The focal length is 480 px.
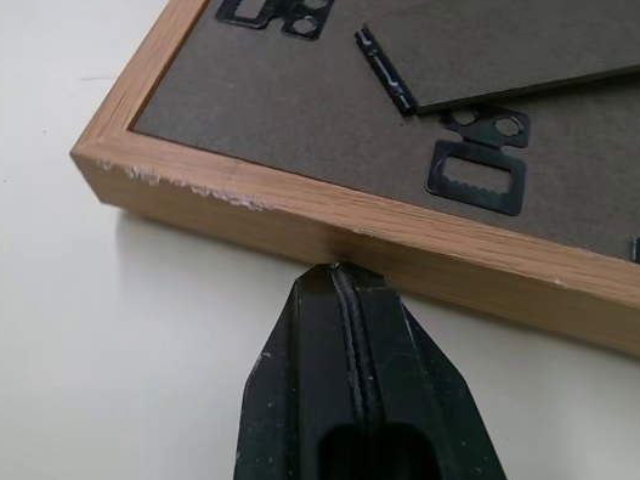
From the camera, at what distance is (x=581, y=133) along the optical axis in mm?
108

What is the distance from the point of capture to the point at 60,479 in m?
0.090

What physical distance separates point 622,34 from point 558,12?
1.6 centimetres

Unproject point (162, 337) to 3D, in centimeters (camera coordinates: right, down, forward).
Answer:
(-3.5, 2.1, 10.4)

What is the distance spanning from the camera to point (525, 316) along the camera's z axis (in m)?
0.097

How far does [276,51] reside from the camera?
0.112 metres

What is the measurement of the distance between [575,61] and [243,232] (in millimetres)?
85

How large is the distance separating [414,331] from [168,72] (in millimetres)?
77

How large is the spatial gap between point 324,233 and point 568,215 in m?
0.048

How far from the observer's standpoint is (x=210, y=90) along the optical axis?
10.4 cm

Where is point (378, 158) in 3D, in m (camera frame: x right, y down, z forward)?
(0.012, -0.017, 0.099)

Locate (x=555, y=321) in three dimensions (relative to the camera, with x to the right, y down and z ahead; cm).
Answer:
(4.6, 1.6, 9.6)

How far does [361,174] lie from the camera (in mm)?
96

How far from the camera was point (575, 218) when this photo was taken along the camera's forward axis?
96mm

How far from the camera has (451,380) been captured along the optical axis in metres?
0.066

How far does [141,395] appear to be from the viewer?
9.8 centimetres

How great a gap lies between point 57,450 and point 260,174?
0.068 m

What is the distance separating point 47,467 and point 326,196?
0.076 metres
